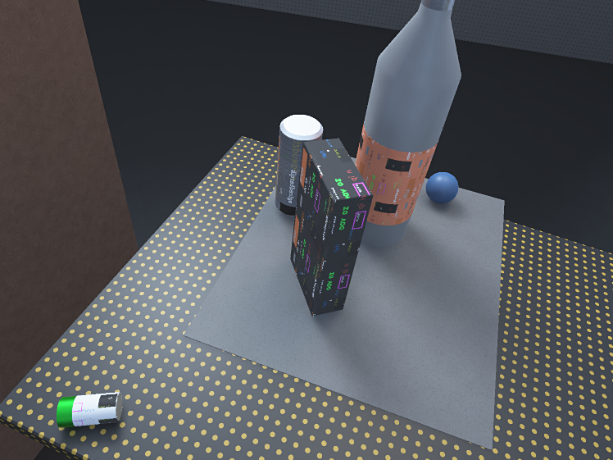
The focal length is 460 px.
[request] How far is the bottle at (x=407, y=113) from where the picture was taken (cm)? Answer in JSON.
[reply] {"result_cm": 47.5}
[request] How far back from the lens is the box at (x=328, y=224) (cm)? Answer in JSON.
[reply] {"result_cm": 42.6}
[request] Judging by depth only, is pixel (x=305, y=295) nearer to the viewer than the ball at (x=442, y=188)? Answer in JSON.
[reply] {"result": true}
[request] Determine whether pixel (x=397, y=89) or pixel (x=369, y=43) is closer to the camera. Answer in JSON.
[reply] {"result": "pixel (x=397, y=89)"}
